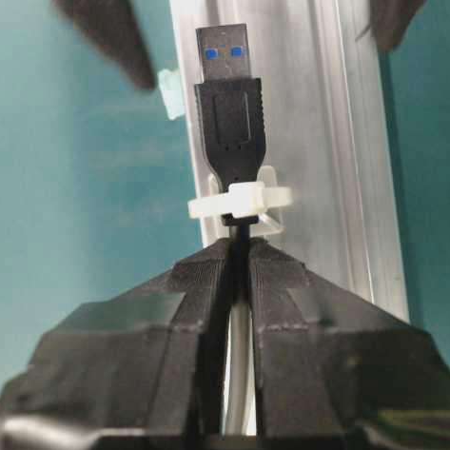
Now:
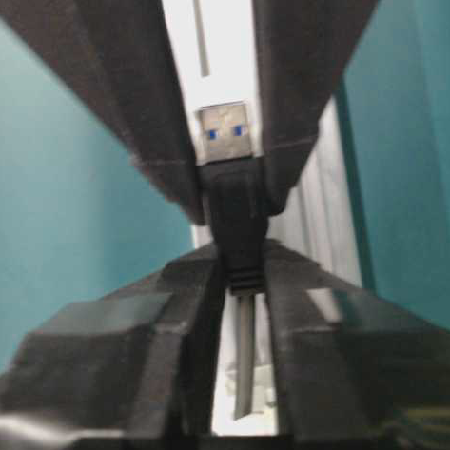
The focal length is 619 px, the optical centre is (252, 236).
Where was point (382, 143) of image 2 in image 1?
out of view
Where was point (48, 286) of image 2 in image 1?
[0, 86]
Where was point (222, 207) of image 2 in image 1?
moved
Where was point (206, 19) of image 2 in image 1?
out of view
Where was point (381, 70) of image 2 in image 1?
out of view
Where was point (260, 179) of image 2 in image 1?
moved
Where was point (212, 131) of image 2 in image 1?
moved
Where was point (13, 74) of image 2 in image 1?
out of view
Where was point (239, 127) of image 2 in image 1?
moved
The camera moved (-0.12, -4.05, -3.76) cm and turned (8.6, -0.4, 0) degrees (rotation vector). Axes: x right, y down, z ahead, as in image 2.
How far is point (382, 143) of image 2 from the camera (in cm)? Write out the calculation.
In image 1: out of view, so can't triangulate
Depth: about 25.8 cm
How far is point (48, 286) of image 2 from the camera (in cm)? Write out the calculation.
In image 1: (0, 86)
Lens distortion: small
Without the rotation = (0, 86) rotated by (-8.6, 0.4, 0) degrees = (11, 182)
Shift in y = 182 - 286 = -104 px
Pixels from centre = 182 - 236 = -54 px
Depth = (focal length * move down - pixels from centre * move ahead) / shift = (619 * (-4.05) - (-54) * (-3.76)) / (-104) = (-2506.95 - 203.04) / (-104) = -2709.99 / (-104) = 26.1 cm
